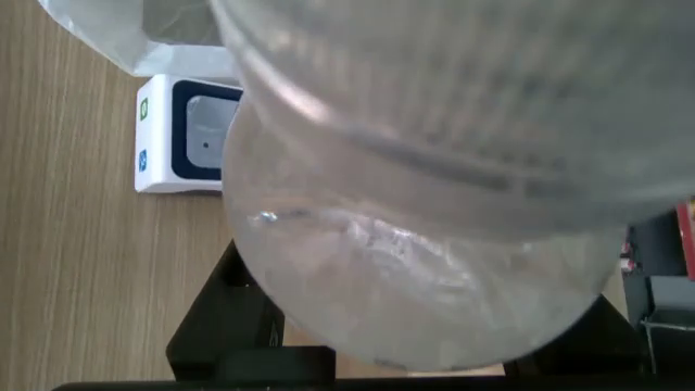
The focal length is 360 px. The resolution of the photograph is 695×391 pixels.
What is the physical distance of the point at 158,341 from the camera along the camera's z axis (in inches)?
11.94

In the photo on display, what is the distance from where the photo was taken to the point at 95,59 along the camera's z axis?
0.292 meters

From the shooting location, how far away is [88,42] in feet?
0.921
